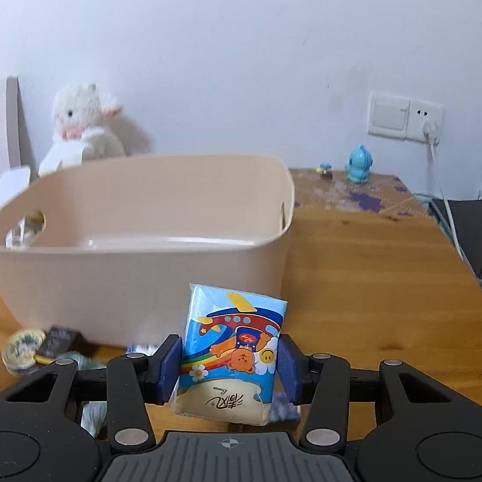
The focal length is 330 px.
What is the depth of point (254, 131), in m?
0.618
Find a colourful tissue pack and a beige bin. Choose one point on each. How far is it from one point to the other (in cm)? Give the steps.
Colourful tissue pack: pixel (232, 330), depth ≈ 13.4 cm
Beige bin: pixel (134, 230), depth ≈ 42.3 cm
Offset in the image plane ≈ 14.8 cm
Depth offset = 42.3 - 13.4 = 28.9 cm
Total distance = sqrt(offset in the image plane^2 + depth offset^2) = sqrt(14.8^2 + 28.9^2) = 32.5 cm
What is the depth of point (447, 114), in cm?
52.2
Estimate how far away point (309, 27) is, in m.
0.477
